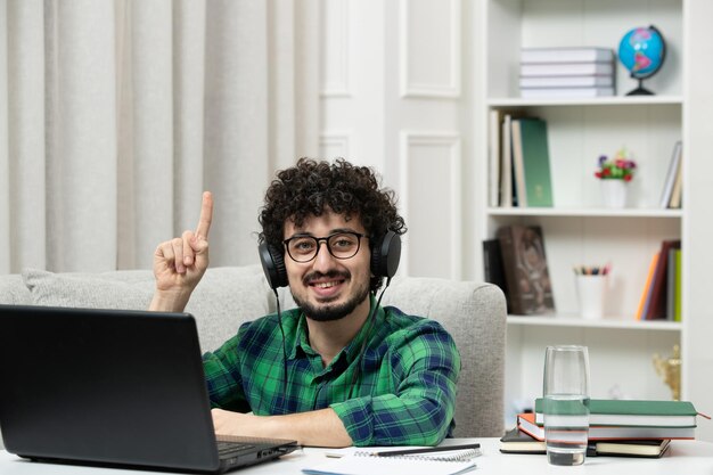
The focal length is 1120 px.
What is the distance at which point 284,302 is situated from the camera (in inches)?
94.3

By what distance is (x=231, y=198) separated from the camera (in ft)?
10.9

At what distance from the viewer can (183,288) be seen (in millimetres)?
1927

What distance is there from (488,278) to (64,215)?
1519 millimetres

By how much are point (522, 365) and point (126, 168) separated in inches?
67.6

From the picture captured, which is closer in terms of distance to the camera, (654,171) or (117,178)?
(117,178)

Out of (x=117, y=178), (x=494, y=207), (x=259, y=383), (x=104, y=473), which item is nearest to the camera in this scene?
(x=104, y=473)

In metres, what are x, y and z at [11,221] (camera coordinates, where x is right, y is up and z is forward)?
(-0.80, 0.04, 2.62)

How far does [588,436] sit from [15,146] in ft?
5.37

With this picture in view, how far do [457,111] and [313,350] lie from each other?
2029 millimetres

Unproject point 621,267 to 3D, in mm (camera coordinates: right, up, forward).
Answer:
(910, -102, 3852)

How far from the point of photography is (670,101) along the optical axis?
11.5ft

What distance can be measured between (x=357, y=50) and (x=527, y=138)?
65cm

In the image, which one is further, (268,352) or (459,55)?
(459,55)

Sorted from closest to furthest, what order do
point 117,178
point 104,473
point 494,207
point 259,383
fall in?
point 104,473 → point 259,383 → point 117,178 → point 494,207

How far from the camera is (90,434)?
1.42m

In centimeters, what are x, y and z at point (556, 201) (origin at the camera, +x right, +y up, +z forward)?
(70, 13, 395)

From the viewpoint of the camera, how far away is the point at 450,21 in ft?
12.4

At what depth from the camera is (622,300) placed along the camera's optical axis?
384 cm

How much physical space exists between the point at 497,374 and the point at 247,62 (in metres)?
1.55

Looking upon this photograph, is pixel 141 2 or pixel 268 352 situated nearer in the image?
pixel 268 352

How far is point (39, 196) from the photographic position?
8.56 ft

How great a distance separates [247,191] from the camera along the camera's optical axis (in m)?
3.33
